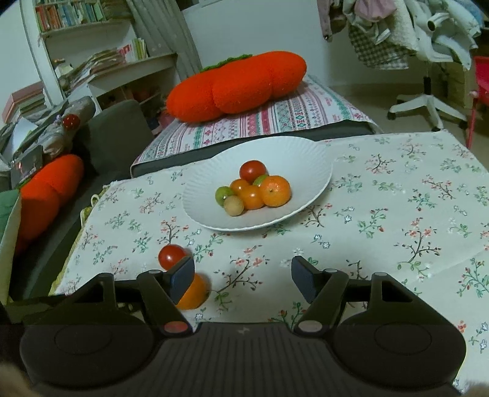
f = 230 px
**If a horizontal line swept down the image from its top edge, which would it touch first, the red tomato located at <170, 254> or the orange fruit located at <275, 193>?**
the orange fruit

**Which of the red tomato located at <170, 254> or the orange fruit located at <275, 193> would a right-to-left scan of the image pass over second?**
the red tomato

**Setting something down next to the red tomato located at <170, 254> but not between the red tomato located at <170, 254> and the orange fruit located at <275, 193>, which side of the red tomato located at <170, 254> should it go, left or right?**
left

